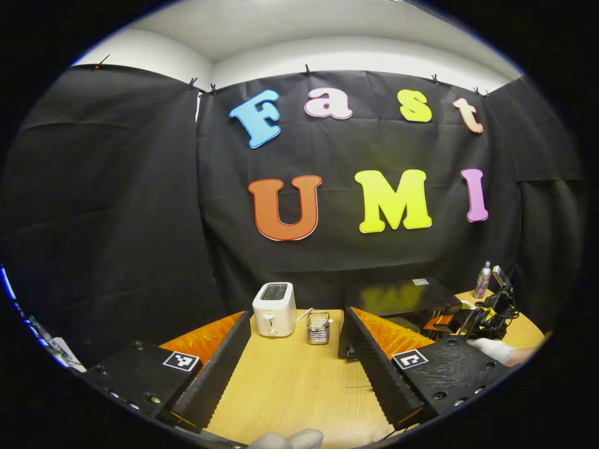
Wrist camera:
The small rack near (317,327) has a depth from the camera of 558 millimeters.
The toaster near (274,300) has a depth from the camera of 575 millimeters.
The surface at (296,85) has a depth from the camera of 772 millimeters.
The surface at (358,271) has a depth from the camera of 757 millimeters.
The surface at (399,201) has a depth from the camera of 769 millimeters.
The surface at (332,181) has a depth from the camera of 801 millimeters.
A straight line from the toaster near (274,300) to the small rack near (317,327) would be 175 millimeters long.
The range from the camera to the surface at (251,200) is 827 millimeters.
